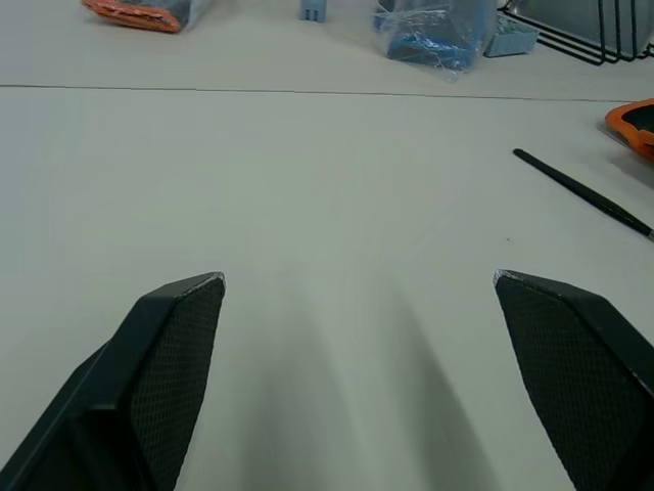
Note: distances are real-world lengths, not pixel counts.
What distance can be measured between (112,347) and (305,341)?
0.272ft

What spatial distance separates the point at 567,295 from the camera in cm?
7.5

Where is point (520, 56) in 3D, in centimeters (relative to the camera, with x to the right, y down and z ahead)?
(20.6, -20.0, 42.5)

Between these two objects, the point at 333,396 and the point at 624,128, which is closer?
the point at 333,396

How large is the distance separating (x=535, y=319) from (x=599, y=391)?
0.83 inches

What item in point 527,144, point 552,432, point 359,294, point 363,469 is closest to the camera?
point 552,432

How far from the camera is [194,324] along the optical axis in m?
0.08

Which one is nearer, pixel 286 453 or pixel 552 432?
pixel 552 432

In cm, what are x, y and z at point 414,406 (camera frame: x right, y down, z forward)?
(2.7, 5.0, 12.5)

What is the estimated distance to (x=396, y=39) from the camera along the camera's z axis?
1.236ft

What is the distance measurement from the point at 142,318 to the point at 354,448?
75mm

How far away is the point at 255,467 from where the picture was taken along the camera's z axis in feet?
0.35

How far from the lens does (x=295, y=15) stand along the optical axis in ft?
1.45

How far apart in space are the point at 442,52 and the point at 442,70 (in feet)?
0.05

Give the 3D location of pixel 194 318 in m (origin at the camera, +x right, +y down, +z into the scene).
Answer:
(-0.027, 0.015, 0.080)

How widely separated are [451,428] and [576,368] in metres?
0.06

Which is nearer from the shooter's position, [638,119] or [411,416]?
[411,416]

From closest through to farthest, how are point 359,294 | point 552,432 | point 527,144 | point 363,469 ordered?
point 552,432 → point 363,469 → point 359,294 → point 527,144

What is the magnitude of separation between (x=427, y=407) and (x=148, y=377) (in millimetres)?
92

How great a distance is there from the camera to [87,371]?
0.06 m

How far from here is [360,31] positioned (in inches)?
16.61

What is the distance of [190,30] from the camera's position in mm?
360

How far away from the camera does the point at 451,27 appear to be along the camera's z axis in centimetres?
39.1
